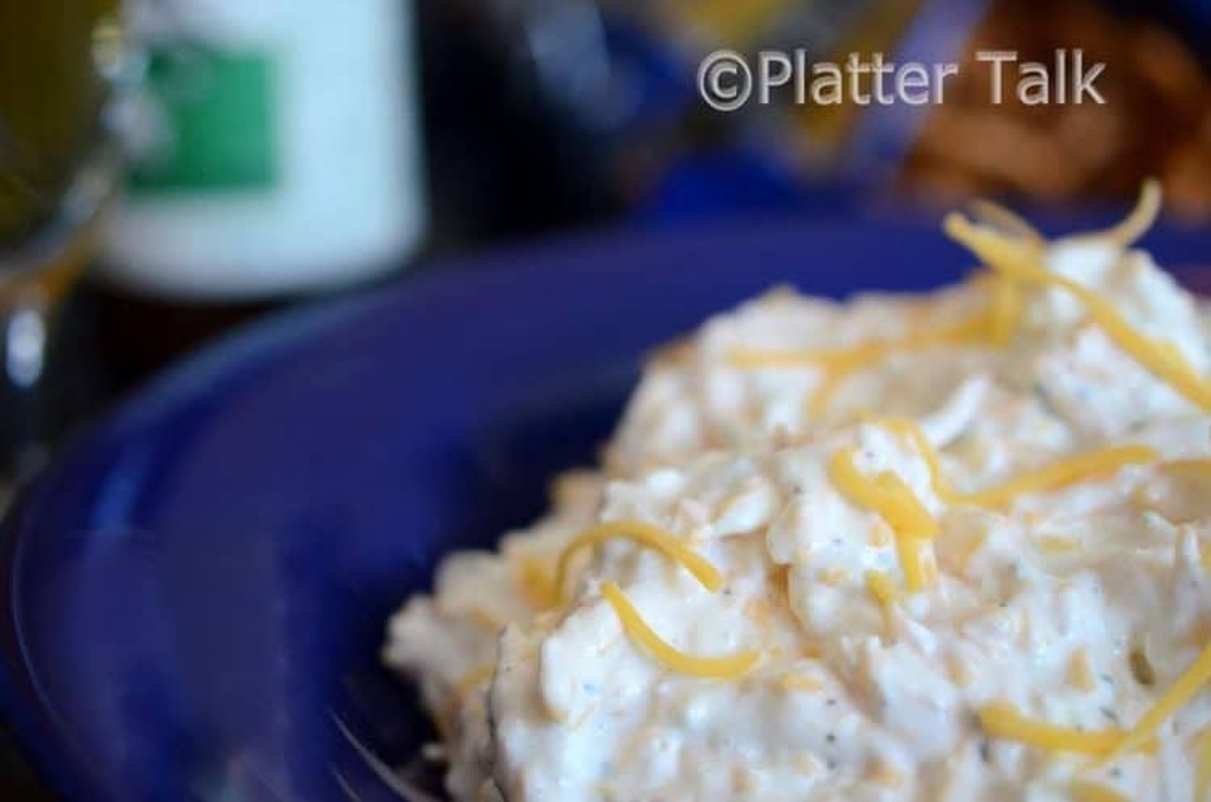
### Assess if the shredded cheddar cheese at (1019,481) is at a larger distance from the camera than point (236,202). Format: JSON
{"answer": false}

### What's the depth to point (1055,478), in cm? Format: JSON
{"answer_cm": 26.1}

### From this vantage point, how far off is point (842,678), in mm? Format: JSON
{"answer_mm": 246}

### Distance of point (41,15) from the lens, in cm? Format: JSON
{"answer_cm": 34.4}

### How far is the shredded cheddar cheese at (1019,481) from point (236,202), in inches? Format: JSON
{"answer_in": 6.2}

